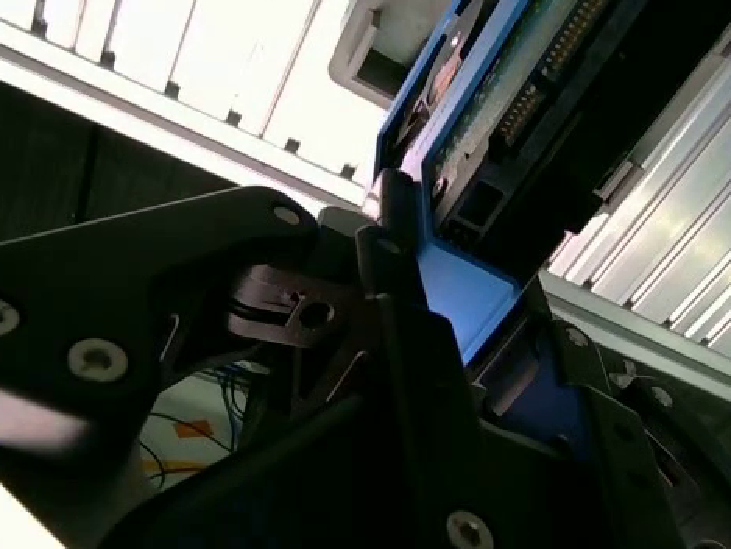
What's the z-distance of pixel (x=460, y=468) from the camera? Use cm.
Roughly 7.4cm from the viewpoint.

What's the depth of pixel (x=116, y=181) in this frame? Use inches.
Depth: 51.2in.

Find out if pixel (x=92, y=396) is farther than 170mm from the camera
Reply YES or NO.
NO

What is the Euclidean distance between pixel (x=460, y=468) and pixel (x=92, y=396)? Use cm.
4.3cm

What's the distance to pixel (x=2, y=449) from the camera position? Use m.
Depth: 0.070m.

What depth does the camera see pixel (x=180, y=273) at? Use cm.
That's 9.1cm.

